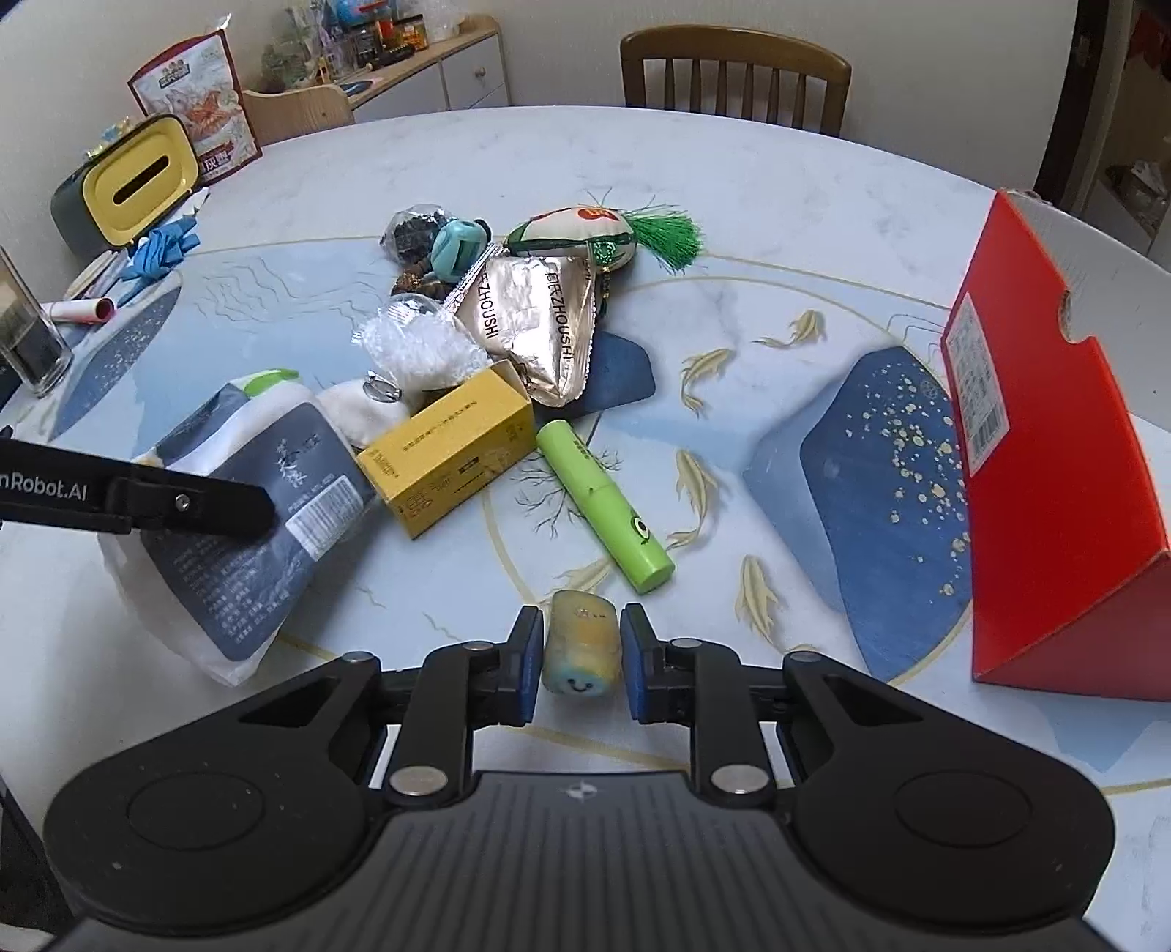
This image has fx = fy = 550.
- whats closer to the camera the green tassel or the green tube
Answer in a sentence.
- Between the green tassel and the green tube, the lens is nearest to the green tube.
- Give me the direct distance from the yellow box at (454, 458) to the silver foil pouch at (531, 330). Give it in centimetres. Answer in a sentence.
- A straight line from the yellow box to the silver foil pouch would be 7.7 centimetres long.
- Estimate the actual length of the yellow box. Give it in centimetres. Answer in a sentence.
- Physically, the yellow box is about 7.1 centimetres in length.
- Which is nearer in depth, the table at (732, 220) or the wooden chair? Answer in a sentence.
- Depth-wise, of the table and the wooden chair, the nearer is the table.
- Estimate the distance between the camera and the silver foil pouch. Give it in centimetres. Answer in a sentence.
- Looking through the camera, the silver foil pouch is about 24.8 centimetres away.
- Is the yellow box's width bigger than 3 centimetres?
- Yes
